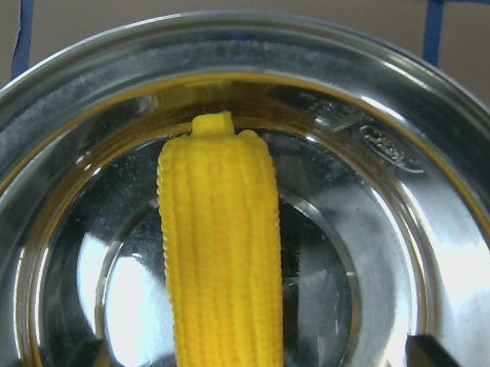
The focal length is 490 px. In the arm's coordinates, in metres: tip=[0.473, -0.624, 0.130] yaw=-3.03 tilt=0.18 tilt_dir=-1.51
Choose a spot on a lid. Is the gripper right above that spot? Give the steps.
Lid: pixel (22, 255)
Going straight down, the gripper lands at: (247, 323)
Error right in the image ≈ -0.095 m
Error up in the image ≈ 0.028 m
Image right, in the arm's axes = (cos(yaw), sin(yaw)) = (cos(-3.03), sin(-3.03)) = (-0.994, -0.111)
Image up, in the arm's axes = (-sin(yaw), cos(yaw)) = (0.111, -0.994)
Move = error right × image right + error up × image up = -0.095 × (-0.994, -0.111) + 0.028 × (0.111, -0.994) = (0.098, -0.017) m
Goal = tip + move = (0.473, -0.624) + (0.098, -0.017) = (0.571, -0.641) m
Distance to move = √(0.098² + (-0.017)²) = 0.099 m
Lined up (within 0.02 m)? 0.099 ≥ 0.02, so no
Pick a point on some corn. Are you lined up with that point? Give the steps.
Corn: pixel (217, 181)
Going straight down, the gripper lands at: (247, 323)
Error right in the image ≈ -0.011 m
Error up in the image ≈ 0.057 m
Image right, in the arm's axes = (cos(yaw), sin(yaw)) = (cos(-3.03), sin(-3.03)) = (-0.994, -0.111)
Image up, in the arm's axes = (-sin(yaw), cos(yaw)) = (0.111, -0.994)
Move = error right × image right + error up × image up = -0.011 × (-0.994, -0.111) + 0.057 × (0.111, -0.994) = (0.017, -0.055) m
Goal = tip + move = (0.473, -0.624) + (0.017, -0.055) = (0.490, -0.679) m
Distance to move = √(0.017² + (-0.055)²) = 0.058 m
Lined up (within 0.02 m)? 0.058 ≥ 0.02, so no
